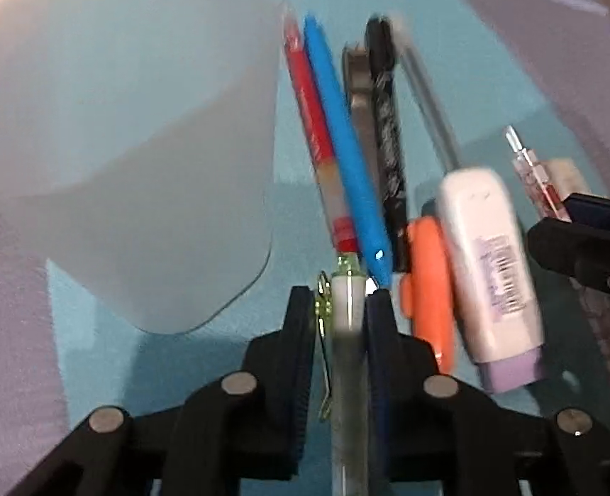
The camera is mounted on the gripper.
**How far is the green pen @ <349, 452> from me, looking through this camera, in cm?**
11.7 cm.

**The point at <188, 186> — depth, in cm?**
7.6 cm.

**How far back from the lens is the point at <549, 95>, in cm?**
20.2 cm.

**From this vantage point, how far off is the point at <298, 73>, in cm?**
18.4 cm.

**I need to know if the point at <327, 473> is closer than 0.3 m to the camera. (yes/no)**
Yes.

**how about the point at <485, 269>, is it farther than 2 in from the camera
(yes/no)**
Yes.

